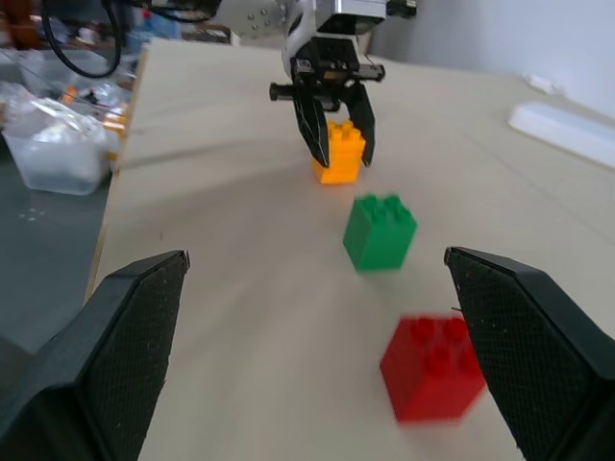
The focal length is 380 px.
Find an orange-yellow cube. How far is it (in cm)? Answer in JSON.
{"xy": [338, 152], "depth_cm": 30.6}
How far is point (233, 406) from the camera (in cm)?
16.1
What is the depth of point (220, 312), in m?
0.200
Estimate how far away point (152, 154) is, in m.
0.330
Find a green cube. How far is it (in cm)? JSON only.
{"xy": [379, 231], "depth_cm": 22.4}
